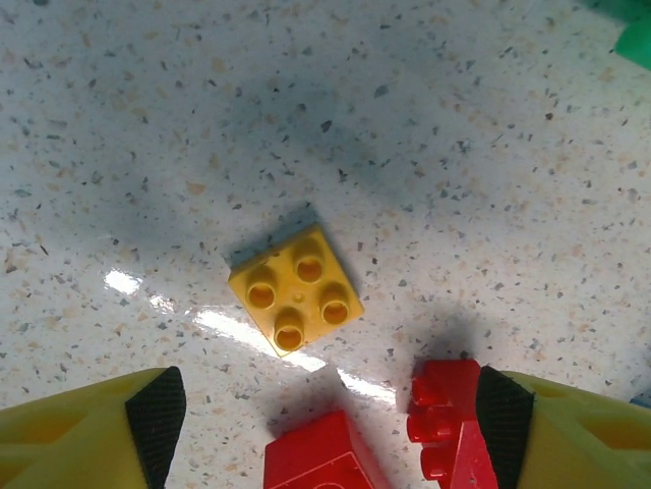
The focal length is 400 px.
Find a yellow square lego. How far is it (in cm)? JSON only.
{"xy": [296, 288], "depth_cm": 12.0}
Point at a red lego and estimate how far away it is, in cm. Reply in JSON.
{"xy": [448, 422], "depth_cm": 12.0}
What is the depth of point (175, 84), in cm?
10.9
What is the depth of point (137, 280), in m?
0.124
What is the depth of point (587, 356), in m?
0.150
